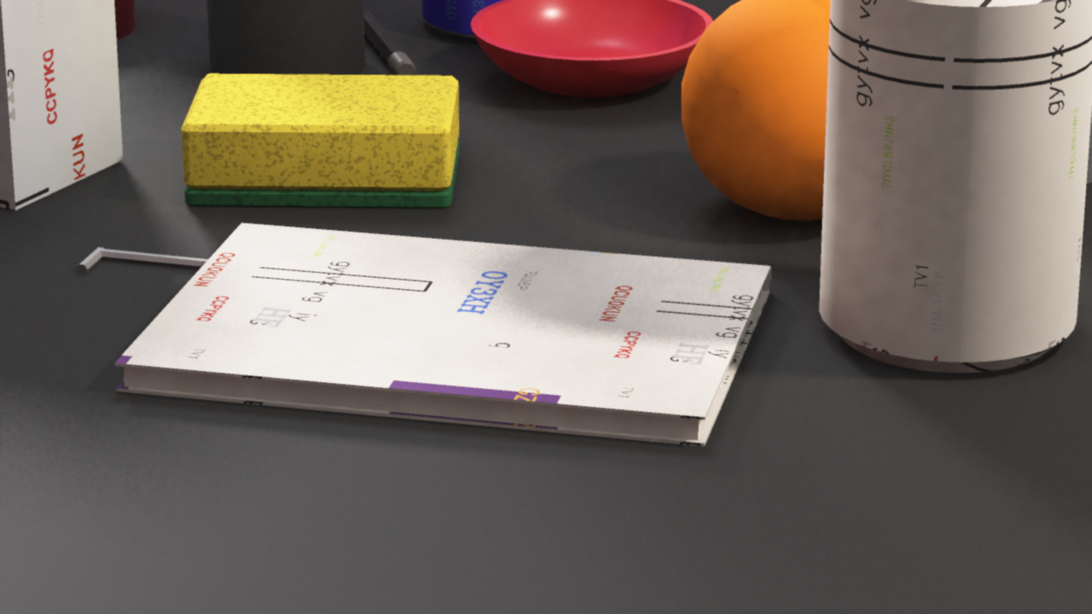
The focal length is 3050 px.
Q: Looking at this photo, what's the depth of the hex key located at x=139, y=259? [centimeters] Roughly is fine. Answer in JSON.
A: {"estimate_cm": 98}
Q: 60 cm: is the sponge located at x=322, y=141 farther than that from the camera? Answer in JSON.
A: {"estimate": true}
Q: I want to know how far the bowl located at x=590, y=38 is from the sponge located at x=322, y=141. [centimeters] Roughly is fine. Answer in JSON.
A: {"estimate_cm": 20}
